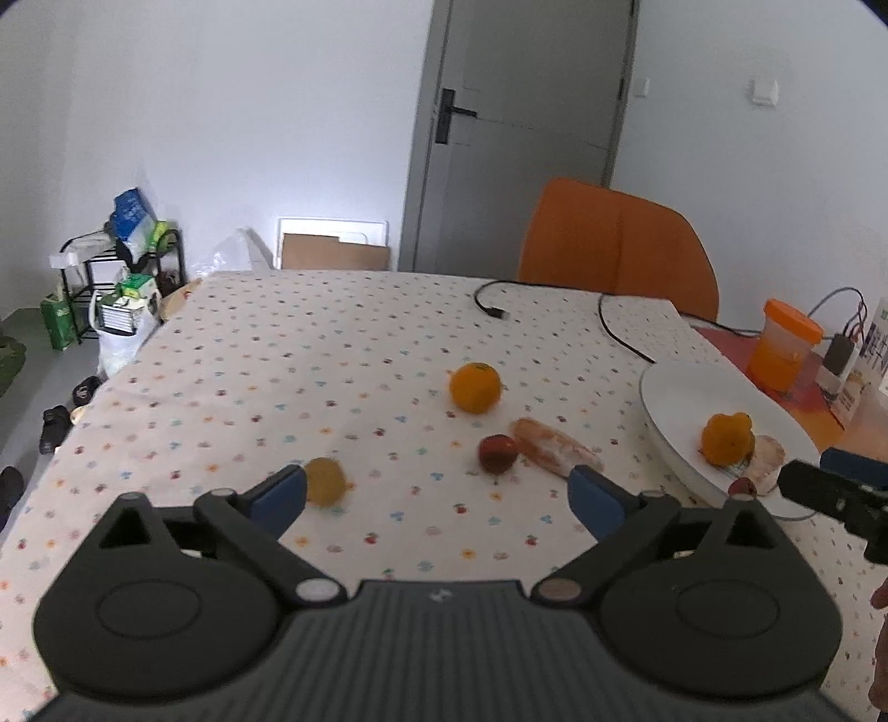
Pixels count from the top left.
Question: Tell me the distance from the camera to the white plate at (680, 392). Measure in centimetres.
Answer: 34.1 cm

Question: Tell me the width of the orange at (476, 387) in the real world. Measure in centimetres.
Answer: 3.9 cm

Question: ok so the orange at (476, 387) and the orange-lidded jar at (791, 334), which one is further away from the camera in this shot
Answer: the orange-lidded jar

